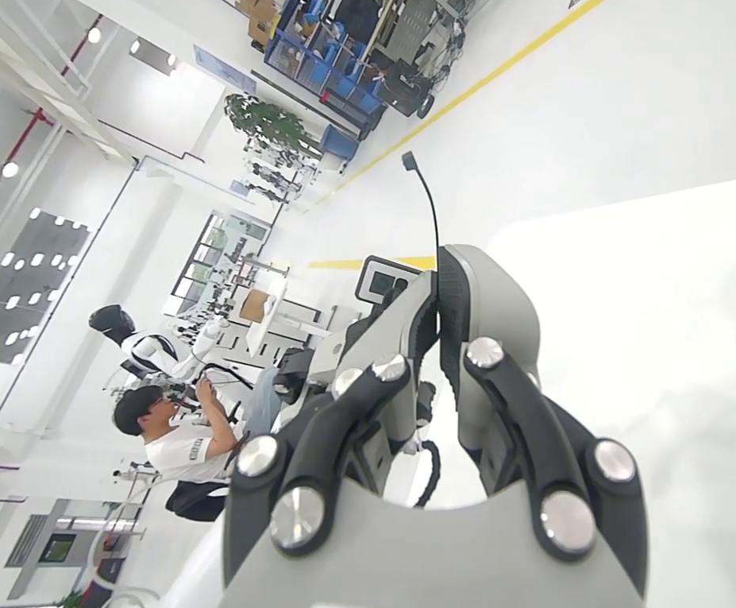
<question>In the actual world, the spot at (84, 269) is how far from the spot at (704, 62)? Tell me briefly.</question>
<answer>The distance from the spot at (84, 269) to the spot at (704, 62) is 7.31 metres.</answer>
<question>In the actual world, the spot at (368, 22) is how far from the spot at (149, 395)? Tell me briefly.</question>
<answer>The distance from the spot at (368, 22) to the spot at (149, 395) is 4.19 metres.</answer>
<question>In the actual world, the spot at (549, 25) is how far from the spot at (310, 5)? Tell me briefly.</question>
<answer>The distance from the spot at (549, 25) to the spot at (310, 5) is 3.61 metres.</answer>
